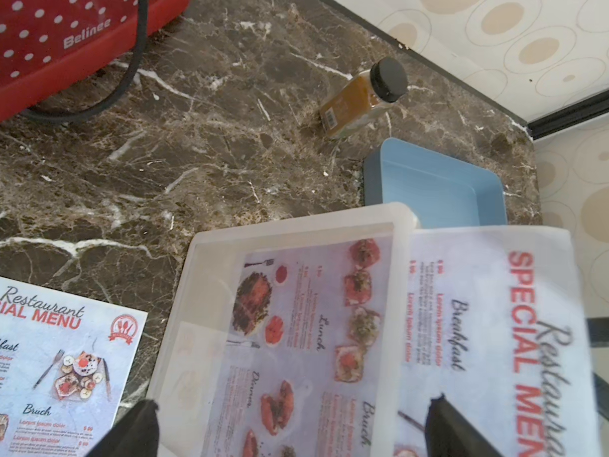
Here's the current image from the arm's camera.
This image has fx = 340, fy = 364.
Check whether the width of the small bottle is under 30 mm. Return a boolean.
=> False
